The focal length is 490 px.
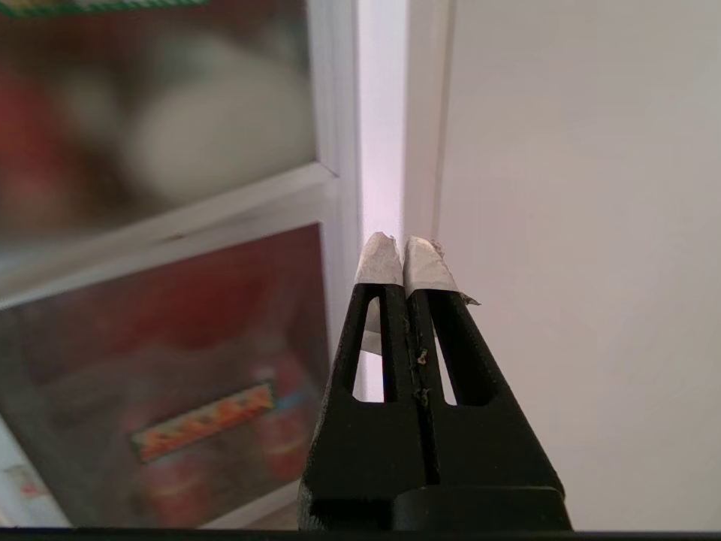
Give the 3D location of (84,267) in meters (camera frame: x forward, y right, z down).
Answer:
(0.639, -0.365, -0.003)

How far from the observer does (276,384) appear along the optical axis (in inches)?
34.61

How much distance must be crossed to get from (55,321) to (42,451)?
0.768 ft

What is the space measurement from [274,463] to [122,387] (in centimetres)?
37.1

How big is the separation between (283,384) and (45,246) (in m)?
0.45

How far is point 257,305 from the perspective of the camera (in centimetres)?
78.5

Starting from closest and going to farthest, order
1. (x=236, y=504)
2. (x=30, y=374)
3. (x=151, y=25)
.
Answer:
(x=151, y=25)
(x=30, y=374)
(x=236, y=504)

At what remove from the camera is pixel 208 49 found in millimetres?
547

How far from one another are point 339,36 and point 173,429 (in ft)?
2.21

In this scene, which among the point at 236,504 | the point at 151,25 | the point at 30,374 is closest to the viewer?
the point at 151,25

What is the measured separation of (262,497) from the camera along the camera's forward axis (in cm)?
102.0

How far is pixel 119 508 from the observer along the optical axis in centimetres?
85.5

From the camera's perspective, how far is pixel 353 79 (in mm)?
605

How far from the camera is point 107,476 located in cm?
81.1

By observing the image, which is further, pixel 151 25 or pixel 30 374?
pixel 30 374

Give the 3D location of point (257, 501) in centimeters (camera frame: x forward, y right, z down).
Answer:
(102.1, -21.7, 48.8)

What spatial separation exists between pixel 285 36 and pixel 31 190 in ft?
1.15

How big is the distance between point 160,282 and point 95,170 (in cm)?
18.2

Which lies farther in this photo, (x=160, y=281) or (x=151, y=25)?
(x=160, y=281)

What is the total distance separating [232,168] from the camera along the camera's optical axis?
24.76 inches

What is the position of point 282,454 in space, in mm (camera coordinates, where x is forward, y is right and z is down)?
(979, -159, 371)

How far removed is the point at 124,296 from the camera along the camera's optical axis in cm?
67.9
